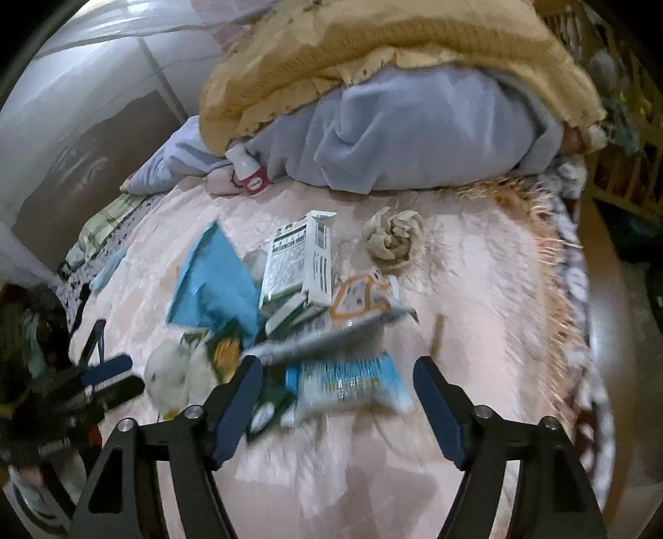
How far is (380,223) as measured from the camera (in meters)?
0.208

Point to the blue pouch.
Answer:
(214,281)

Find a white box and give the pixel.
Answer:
(299, 259)

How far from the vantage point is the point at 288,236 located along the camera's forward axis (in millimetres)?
246

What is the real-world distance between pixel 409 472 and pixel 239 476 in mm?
128

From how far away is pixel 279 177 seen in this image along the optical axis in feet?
1.367

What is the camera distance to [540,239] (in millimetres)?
157

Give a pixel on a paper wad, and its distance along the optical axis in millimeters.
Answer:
(394, 233), 200 millimeters

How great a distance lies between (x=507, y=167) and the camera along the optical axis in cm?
18.6

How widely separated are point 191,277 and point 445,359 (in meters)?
0.185

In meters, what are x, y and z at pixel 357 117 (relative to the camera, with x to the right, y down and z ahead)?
(0.022, -0.161, 0.193)

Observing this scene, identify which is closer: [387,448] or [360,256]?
[387,448]

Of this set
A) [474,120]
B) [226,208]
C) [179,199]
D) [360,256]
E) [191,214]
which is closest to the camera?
[474,120]

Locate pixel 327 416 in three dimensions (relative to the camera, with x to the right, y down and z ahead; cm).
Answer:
(-0.4, 8.5, 16.3)

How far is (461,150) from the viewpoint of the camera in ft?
0.591

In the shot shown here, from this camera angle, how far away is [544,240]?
6.07 inches

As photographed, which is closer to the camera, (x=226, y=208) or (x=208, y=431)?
(x=208, y=431)

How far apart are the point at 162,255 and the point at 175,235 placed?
0.059m

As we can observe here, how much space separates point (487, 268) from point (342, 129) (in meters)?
0.181

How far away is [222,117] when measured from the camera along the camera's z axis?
0.366 m
